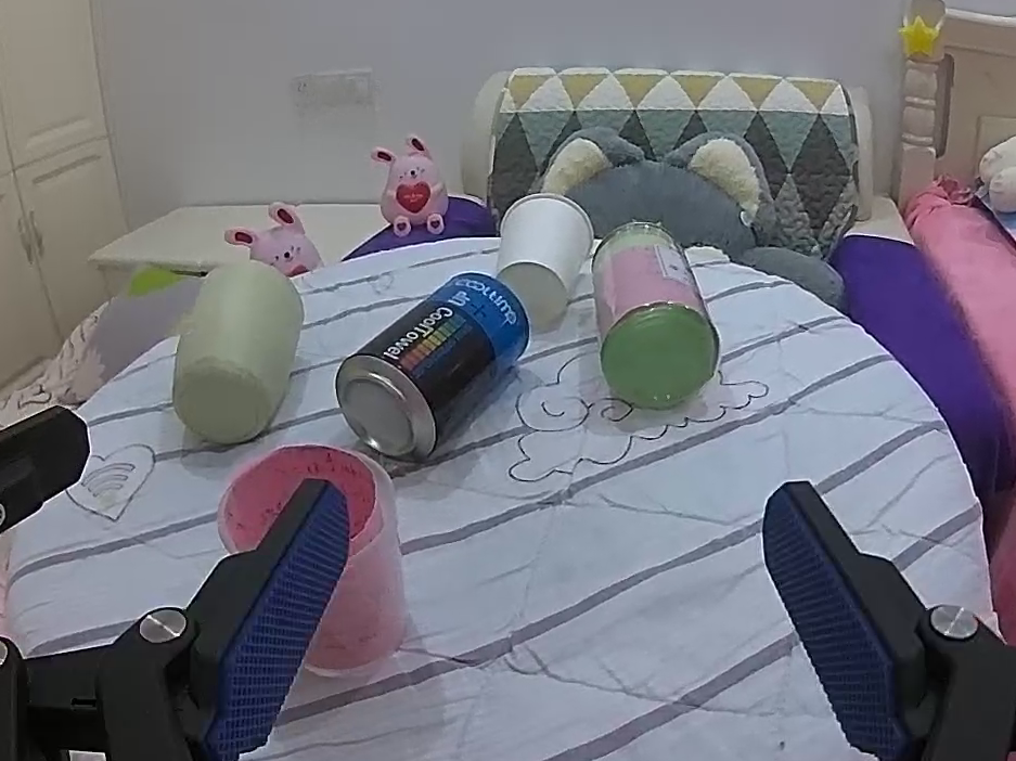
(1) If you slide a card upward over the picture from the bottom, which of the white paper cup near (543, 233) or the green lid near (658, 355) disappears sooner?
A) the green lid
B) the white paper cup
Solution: A)
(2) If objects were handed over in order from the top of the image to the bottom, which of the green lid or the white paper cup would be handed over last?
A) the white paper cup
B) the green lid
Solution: B)
